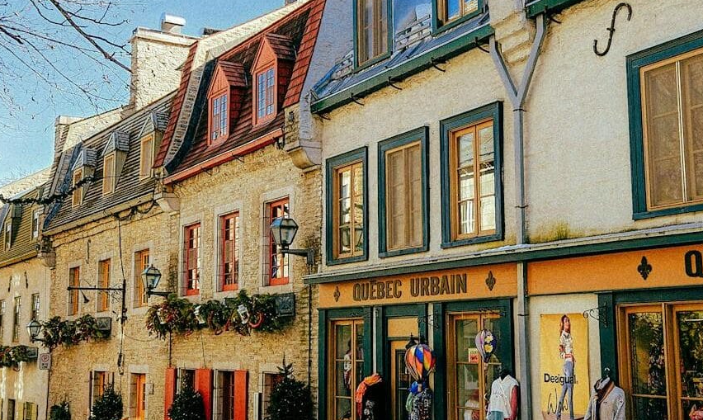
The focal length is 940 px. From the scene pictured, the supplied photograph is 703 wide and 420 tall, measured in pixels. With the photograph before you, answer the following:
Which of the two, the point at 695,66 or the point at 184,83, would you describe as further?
the point at 184,83

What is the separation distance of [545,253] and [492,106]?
2.26m

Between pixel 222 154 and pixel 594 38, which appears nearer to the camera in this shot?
pixel 594 38

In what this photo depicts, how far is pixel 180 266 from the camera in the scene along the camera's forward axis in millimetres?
20928

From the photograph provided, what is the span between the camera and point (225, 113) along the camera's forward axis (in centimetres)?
1967

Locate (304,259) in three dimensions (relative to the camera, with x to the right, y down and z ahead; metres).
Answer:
(-0.80, 0.85, 16.35)

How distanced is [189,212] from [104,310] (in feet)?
19.0

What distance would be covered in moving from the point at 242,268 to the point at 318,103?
407 centimetres

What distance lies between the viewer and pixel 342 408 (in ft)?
49.9

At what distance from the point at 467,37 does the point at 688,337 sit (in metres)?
5.01

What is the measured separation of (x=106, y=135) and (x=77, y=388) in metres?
7.16

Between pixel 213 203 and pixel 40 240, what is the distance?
38.5 feet

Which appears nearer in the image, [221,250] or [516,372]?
[516,372]

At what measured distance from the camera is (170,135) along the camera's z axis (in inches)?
856

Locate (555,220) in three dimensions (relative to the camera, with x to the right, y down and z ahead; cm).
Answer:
(237, 13, 1071)

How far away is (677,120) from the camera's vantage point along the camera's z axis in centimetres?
918

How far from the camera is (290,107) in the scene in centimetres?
1636

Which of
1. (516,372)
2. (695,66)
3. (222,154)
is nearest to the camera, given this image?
(695,66)

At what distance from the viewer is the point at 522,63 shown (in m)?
11.4

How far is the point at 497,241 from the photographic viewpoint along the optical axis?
1171cm

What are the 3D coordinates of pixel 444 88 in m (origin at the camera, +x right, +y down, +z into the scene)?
(1.29, -1.69, 12.95)

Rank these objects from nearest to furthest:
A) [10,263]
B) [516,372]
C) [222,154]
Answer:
[516,372] → [222,154] → [10,263]

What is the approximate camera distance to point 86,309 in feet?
87.2
